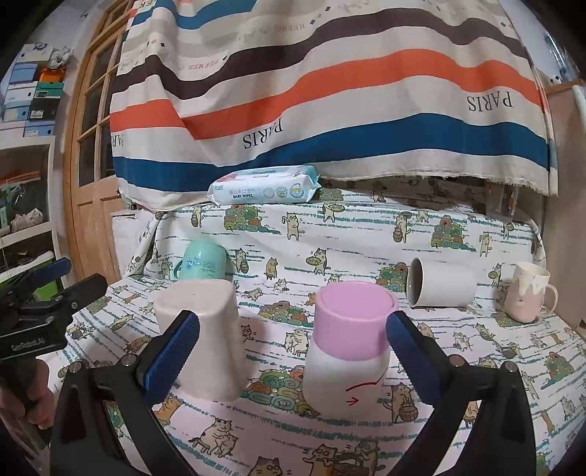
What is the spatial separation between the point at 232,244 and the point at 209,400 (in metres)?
0.311

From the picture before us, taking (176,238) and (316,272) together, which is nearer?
(316,272)

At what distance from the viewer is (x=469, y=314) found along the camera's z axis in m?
0.273

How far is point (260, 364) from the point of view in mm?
223

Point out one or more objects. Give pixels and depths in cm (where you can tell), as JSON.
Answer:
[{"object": "cream mug", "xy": [527, 293]}, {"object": "beige cup", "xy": [205, 331], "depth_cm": 14.6}, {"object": "white mug", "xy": [441, 283], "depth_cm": 28.3}, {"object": "pink-and-white cup", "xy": [350, 346], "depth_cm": 13.6}]

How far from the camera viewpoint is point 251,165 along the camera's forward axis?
0.498 m

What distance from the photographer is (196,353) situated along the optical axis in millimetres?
151

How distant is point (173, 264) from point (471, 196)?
76.7 centimetres

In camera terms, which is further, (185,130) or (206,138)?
(206,138)

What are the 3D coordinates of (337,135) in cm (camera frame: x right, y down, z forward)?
(8.7, -21.7, 39.2)

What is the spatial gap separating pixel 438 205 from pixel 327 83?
340 mm

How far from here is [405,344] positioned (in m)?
0.086

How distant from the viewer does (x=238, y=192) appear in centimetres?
40.1

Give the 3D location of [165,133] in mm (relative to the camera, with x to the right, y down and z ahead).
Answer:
(-267, -239, 372)

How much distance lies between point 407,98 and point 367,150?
13.3 cm

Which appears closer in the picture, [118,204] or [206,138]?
[206,138]

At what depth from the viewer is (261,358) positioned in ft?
0.760

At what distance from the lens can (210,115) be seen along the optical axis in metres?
0.398
